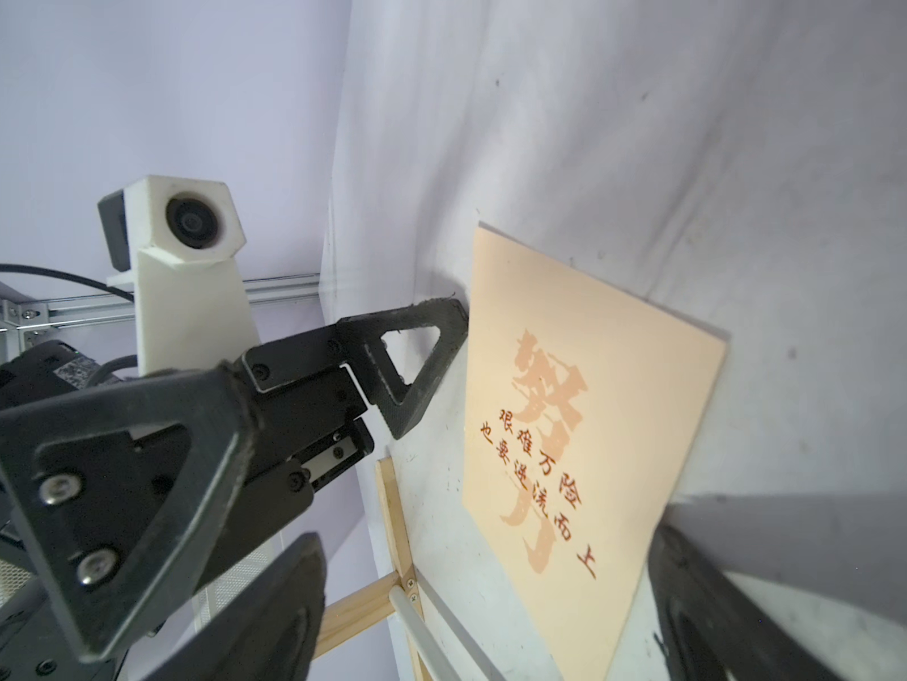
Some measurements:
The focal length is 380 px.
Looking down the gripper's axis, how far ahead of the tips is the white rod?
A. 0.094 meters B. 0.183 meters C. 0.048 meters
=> A
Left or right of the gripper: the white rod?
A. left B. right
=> A
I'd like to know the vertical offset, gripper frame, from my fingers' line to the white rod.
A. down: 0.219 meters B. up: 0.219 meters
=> A
